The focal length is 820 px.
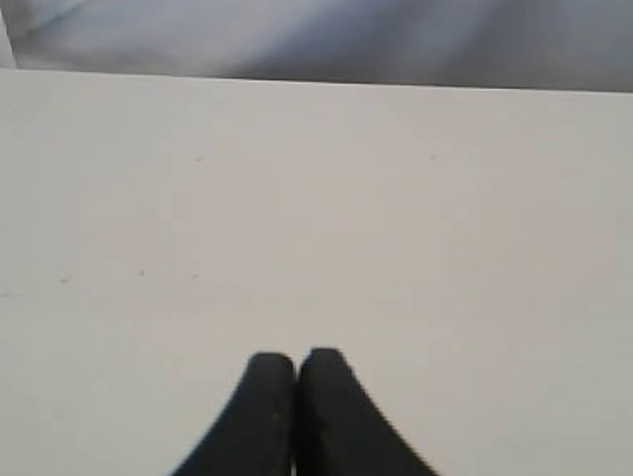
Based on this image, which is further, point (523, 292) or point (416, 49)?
point (416, 49)

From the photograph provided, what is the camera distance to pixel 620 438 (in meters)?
0.367

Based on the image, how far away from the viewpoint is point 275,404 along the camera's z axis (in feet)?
0.321

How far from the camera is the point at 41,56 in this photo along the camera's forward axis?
83.9cm

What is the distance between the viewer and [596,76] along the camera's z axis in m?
0.818

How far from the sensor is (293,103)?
2.105ft

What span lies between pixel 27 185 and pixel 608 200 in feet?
1.221

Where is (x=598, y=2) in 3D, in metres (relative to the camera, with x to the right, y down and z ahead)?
(0.263, -0.220, 0.779)

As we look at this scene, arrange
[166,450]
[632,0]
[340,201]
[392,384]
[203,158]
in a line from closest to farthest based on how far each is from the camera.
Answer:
1. [166,450]
2. [392,384]
3. [340,201]
4. [203,158]
5. [632,0]

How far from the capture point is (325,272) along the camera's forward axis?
0.459 metres

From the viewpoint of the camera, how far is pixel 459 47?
31.91 inches

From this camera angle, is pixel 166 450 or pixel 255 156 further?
pixel 255 156

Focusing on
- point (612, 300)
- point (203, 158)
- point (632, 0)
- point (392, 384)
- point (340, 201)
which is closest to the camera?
point (392, 384)

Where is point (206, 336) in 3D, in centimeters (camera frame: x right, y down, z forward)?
(-5.5, 4.9, 41.3)

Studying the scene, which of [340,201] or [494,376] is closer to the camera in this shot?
[494,376]

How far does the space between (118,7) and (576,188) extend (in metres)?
0.489

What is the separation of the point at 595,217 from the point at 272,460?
0.464 metres

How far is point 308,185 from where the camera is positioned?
21.15 inches

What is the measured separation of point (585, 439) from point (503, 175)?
22.9 cm

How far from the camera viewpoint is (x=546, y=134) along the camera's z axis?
1.985ft

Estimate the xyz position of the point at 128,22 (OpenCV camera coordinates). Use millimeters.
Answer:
(-187, -214, 811)

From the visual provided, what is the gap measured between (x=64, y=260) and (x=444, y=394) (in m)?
0.223

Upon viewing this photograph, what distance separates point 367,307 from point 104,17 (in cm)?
51.3
